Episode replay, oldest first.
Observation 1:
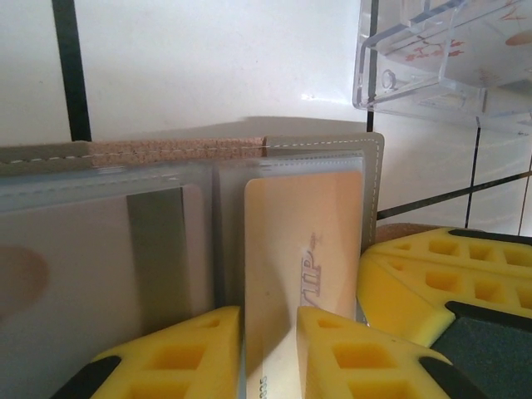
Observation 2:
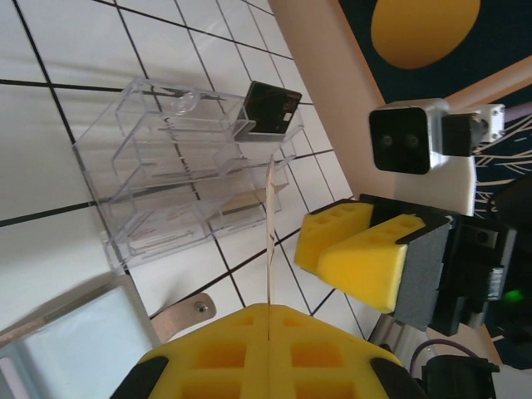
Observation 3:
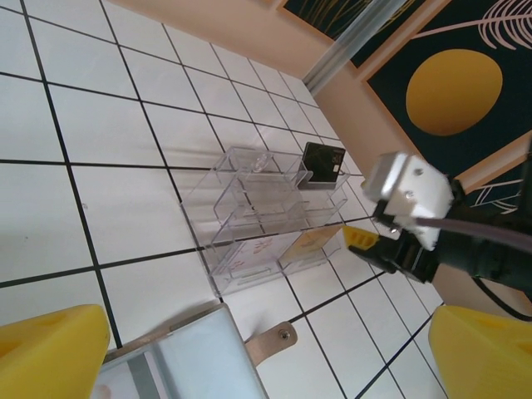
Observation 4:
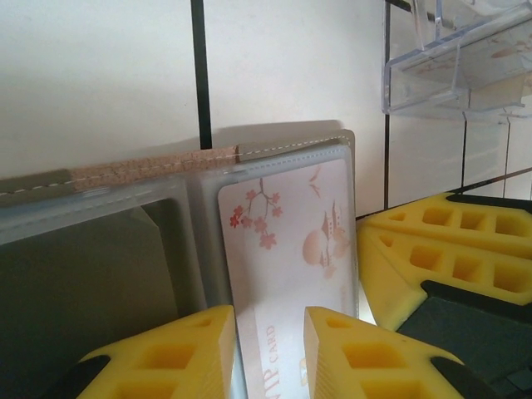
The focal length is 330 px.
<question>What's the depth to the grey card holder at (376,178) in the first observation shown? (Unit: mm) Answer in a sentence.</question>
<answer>Looking through the camera, the grey card holder at (376,178) in the first observation shown is about 135 mm away.</answer>
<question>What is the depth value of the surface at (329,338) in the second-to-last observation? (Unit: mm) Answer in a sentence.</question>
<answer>The surface at (329,338) in the second-to-last observation appears at a camera distance of 371 mm.</answer>
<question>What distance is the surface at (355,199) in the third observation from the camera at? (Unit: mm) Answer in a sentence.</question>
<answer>The surface at (355,199) in the third observation is at a depth of 634 mm.</answer>
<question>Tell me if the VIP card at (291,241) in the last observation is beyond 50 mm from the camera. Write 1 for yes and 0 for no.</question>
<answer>1</answer>
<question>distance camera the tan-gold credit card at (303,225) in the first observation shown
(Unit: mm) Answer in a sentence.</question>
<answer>The tan-gold credit card at (303,225) in the first observation shown sits 96 mm from the camera.</answer>
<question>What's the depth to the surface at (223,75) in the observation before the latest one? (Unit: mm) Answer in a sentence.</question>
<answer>The distance between the camera and the surface at (223,75) in the observation before the latest one comes out to 569 mm.</answer>
